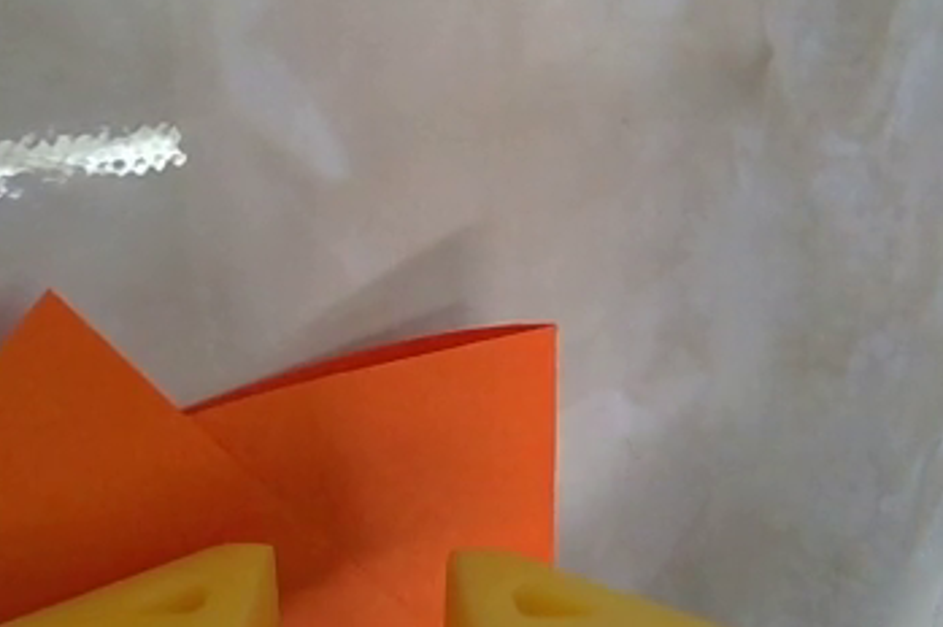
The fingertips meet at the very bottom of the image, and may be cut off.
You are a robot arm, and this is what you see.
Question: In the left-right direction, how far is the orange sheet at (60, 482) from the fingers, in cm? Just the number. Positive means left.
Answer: +2.3

